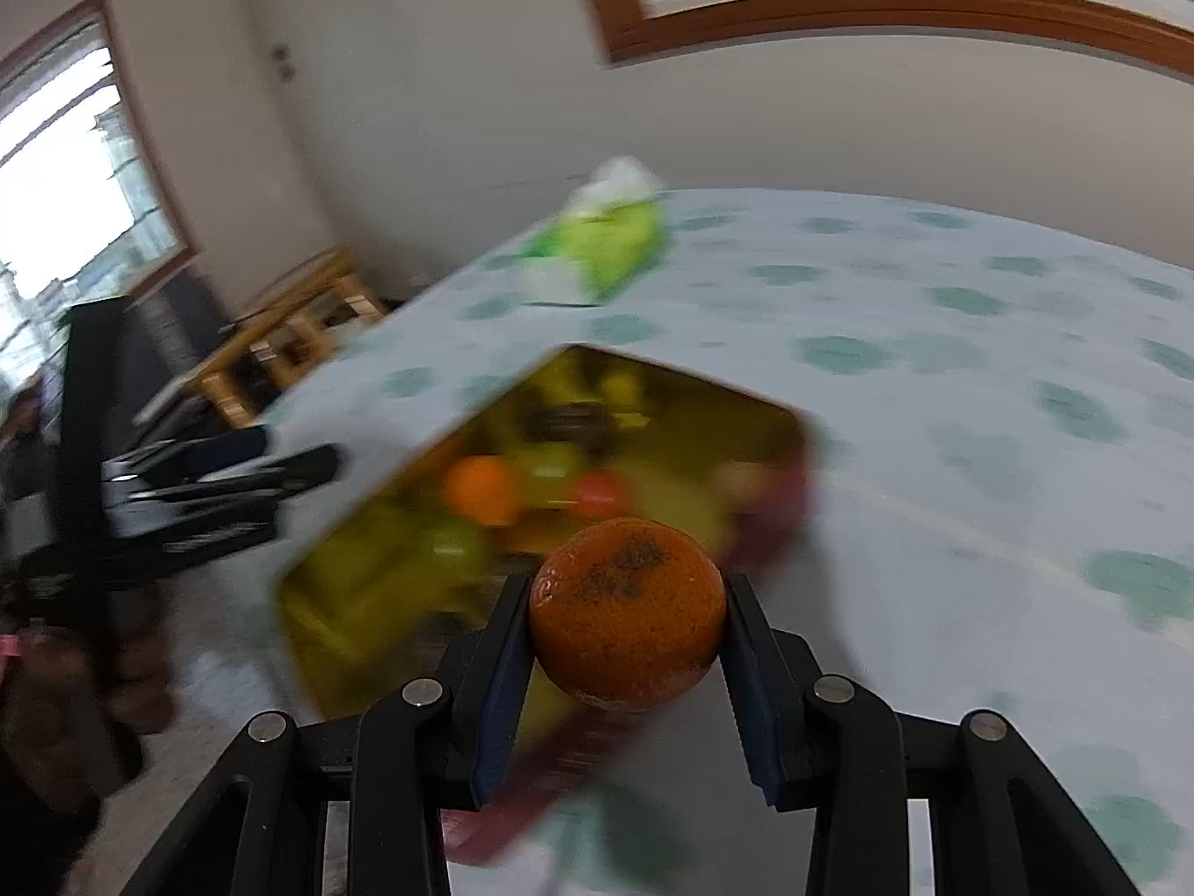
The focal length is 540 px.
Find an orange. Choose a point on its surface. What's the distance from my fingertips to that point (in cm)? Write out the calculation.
Where the fingertips would meet: at (630, 600), depth ≈ 12.9 cm
Orange: at (627, 608), depth ≈ 9.6 cm
Ahead = object depth - fingertip depth = 9.6 - 12.9 = -3.3 cm
Right of the fingertips ≈ -0.1 cm
Down from the fingertips ≈ -0.8 cm
Total distance = sqrt(ahead^2 + right^2 + down^2) = sqrt((-3.3)^2 + (-0.1)^2 + (-0.8)^2) = 3.4 cm
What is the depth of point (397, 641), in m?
0.248
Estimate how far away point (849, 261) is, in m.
0.423
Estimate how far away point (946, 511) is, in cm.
22.1
